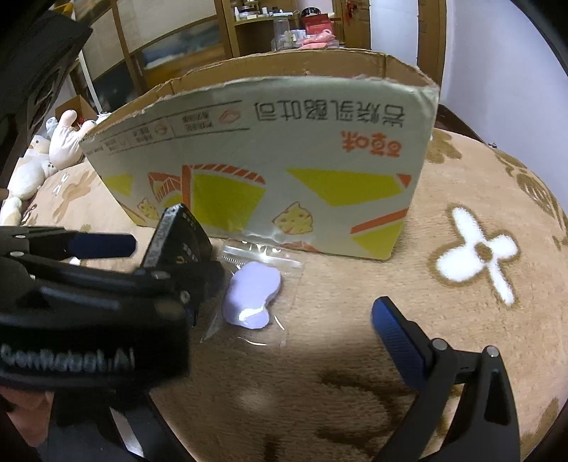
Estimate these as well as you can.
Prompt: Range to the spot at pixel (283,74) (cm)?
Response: 16.9

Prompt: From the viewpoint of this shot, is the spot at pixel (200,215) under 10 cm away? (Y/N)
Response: N

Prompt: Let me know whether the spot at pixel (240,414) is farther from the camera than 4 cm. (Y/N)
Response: Y

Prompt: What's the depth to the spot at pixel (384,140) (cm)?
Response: 7.1

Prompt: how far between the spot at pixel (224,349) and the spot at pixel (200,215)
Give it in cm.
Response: 9.0

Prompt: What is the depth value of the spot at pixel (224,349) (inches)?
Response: 4.4

